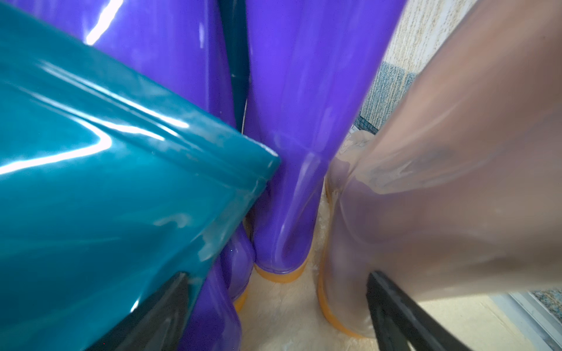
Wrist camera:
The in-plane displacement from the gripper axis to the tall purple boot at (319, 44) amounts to 1.4 cm to the right and 9.5 cm up.
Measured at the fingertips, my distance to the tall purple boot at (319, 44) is 9.8 cm.
